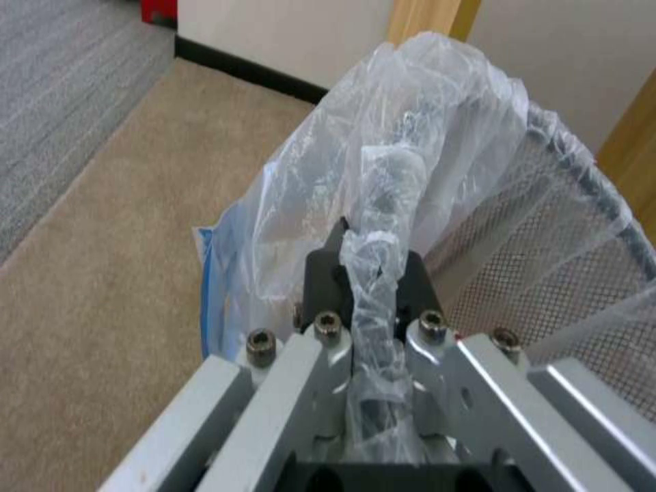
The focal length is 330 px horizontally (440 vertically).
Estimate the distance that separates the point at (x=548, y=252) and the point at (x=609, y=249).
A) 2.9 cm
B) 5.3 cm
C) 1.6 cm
A) 2.9 cm
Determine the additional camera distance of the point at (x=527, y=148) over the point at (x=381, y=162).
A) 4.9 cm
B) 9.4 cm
A) 4.9 cm
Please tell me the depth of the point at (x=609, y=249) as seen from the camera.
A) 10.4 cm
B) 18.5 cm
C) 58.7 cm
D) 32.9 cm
B) 18.5 cm
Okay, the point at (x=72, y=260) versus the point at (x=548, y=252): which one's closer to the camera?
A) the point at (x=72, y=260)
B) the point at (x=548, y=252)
B) the point at (x=548, y=252)
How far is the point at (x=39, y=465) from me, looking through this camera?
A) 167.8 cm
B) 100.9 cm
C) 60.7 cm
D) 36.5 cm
D) 36.5 cm
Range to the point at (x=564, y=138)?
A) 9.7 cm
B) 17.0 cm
B) 17.0 cm
